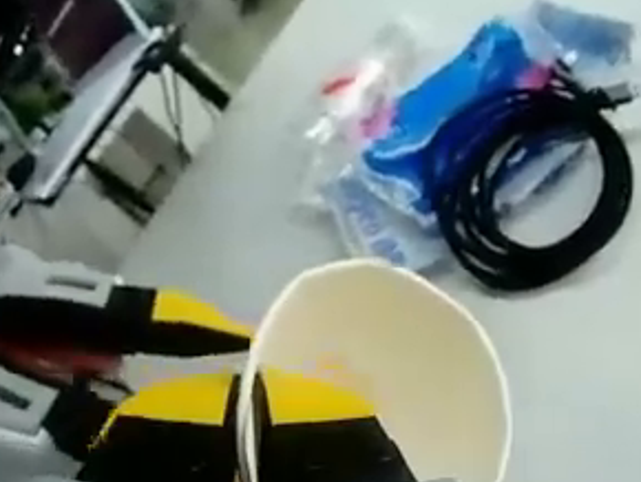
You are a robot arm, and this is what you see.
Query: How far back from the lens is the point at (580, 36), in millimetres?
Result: Approximately 233 millimetres.
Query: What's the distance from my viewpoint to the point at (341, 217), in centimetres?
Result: Around 29.0 centimetres.
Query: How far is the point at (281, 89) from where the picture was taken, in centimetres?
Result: Depth: 53.8 centimetres.
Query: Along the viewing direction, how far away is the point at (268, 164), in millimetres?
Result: 450 millimetres, roughly.
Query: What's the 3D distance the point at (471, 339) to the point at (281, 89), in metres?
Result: Close to 0.452 metres.
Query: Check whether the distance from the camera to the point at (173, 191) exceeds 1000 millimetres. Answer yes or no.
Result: no
